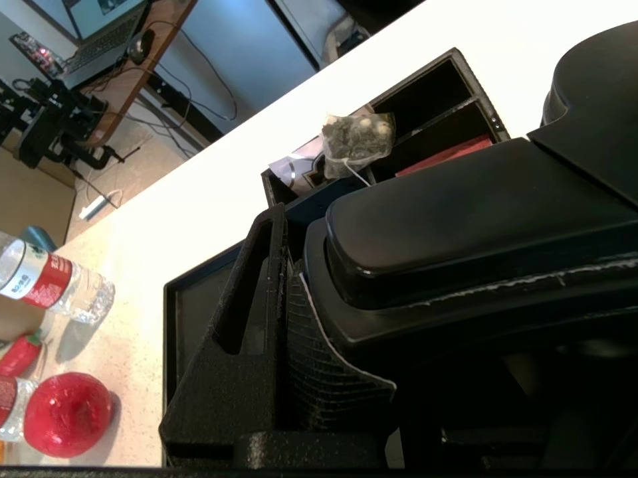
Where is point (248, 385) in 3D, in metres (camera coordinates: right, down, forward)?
(-0.013, 0.026, 0.077)

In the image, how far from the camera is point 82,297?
499mm

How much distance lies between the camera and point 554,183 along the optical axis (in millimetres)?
73

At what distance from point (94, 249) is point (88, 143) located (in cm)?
51.2

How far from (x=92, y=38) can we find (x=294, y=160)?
128.7 centimetres

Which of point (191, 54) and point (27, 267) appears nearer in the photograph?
point (27, 267)

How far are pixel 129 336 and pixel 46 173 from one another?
2955 millimetres

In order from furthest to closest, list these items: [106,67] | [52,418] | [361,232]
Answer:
[106,67] > [52,418] > [361,232]

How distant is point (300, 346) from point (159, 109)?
1.48 m

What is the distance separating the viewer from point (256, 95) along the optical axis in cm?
185.6

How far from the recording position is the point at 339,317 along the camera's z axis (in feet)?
0.23

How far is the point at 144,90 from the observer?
131.4 cm

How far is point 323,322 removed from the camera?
0.243 feet

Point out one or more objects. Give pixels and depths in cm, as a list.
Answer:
- red fruit (68, 415): 38.7 cm
- black organizer tray (466, 80): 27.5 cm
- tea bag (357, 136): 28.5 cm

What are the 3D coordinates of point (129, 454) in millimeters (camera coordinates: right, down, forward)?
(-182, 207, 399)

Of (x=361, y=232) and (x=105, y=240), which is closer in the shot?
(x=361, y=232)

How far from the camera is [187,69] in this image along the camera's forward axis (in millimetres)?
1620

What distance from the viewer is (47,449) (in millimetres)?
385
